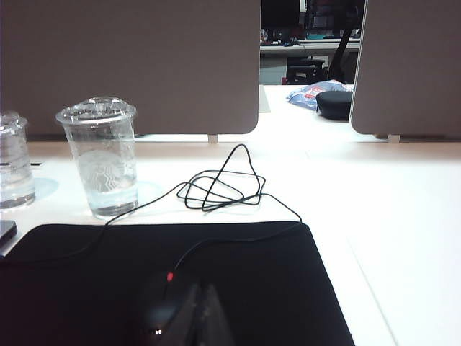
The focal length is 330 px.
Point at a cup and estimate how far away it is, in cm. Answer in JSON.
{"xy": [96, 124], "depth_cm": 39.4}
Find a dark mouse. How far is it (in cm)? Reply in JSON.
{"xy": [163, 306], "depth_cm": 27.4}
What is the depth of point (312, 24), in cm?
361.9
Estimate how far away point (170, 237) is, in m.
0.409
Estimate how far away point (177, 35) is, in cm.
64.7
